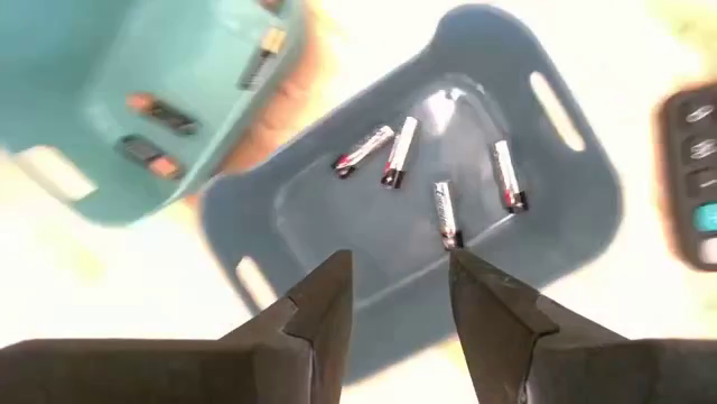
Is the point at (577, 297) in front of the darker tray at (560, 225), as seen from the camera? No
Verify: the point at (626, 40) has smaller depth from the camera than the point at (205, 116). Yes
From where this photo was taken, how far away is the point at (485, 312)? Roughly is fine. Roughly 80 mm
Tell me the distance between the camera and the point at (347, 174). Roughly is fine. Roughly 263 mm
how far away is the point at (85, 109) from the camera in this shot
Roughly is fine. Roughly 278 mm
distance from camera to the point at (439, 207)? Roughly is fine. Roughly 255 mm
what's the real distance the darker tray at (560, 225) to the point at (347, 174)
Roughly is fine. Roughly 140 mm
